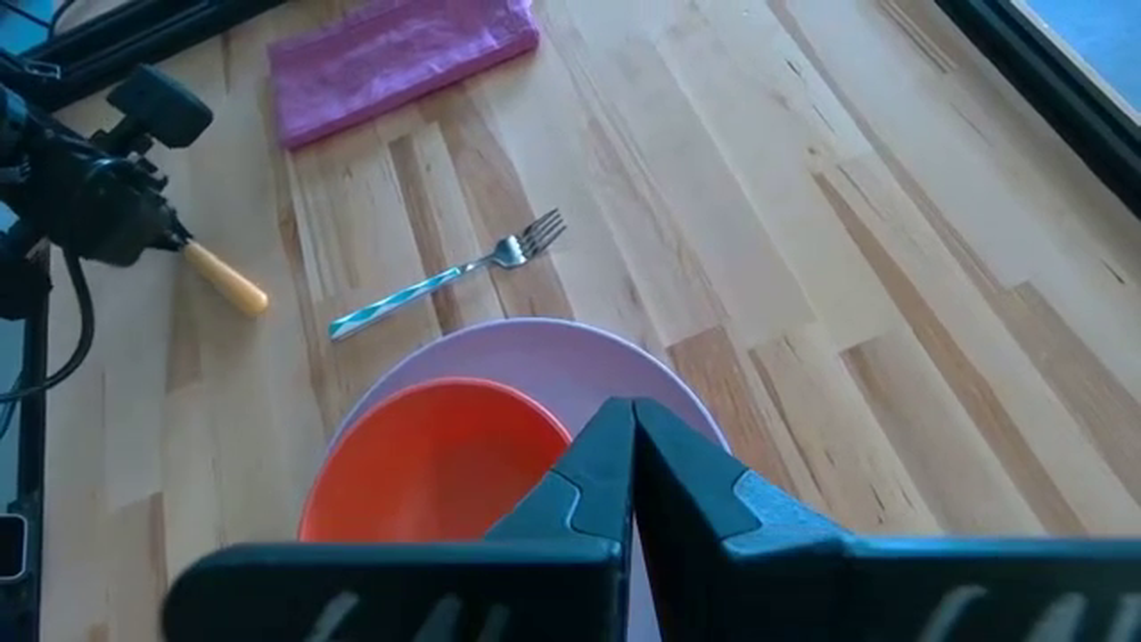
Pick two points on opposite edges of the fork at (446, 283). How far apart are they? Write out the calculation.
Physical size: about 18.2 cm
Endpoints: (335, 339), (563, 225)
Size in pixels = sqrt((563 - 335)^2 + (339 - 225)^2) = 255 px
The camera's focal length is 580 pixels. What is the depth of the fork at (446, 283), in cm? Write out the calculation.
Depth = focal length * physical size / size in pixels = 580 * 18.2 / 255 = 41.4 cm
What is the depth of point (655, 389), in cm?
33.8
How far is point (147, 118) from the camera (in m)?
0.362
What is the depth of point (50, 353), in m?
0.468
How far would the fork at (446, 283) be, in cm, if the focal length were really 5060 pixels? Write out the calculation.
Depth = focal length * physical size / size in pixels = 5060 * 18.2 / 255 = 361.1 cm
